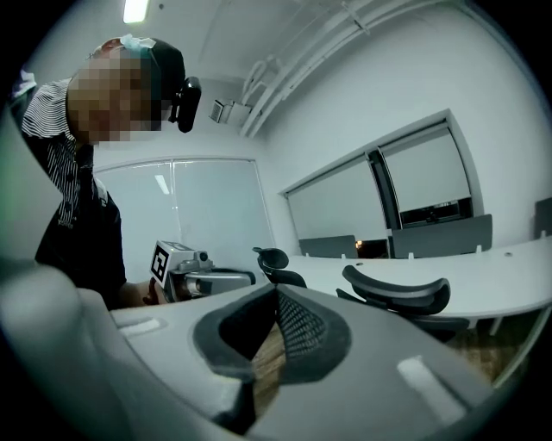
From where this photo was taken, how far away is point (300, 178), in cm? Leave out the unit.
163.1
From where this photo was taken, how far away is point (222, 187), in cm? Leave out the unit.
158.4
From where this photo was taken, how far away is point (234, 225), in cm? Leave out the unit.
160.0
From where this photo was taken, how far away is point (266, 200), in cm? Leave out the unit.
191.2
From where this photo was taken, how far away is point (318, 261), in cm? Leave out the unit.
143.3
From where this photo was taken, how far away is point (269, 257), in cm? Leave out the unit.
86.1
